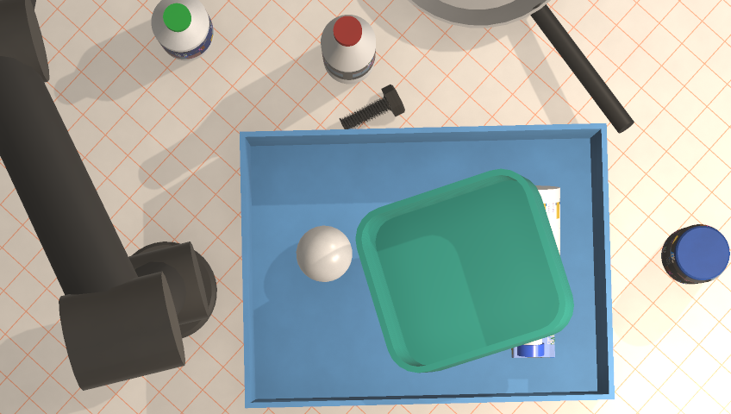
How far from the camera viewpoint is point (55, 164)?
192.9 centimetres

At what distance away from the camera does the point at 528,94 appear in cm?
246.8

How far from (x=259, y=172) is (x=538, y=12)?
36.5 cm

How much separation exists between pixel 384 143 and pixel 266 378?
0.981ft

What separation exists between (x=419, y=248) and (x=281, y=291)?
0.186 meters

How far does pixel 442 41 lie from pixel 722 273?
415 mm

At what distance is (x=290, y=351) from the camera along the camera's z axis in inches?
96.38

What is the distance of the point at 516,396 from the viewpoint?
7.649 ft

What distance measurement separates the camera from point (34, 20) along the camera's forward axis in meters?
2.024

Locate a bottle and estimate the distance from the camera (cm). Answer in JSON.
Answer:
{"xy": [348, 48], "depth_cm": 227.3}

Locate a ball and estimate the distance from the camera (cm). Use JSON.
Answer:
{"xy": [324, 254], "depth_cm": 239.2}

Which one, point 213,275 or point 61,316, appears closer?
point 61,316

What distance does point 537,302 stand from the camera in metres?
2.330

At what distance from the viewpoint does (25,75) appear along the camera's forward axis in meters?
1.972

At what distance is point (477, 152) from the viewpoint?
2461mm

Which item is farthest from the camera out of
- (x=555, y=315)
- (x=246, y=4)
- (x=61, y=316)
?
(x=246, y=4)

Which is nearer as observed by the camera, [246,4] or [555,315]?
[555,315]

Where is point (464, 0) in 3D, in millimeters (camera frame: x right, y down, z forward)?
(113, -237, 2470)

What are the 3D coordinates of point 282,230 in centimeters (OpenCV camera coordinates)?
(-9.5, 2.7, 245.6)
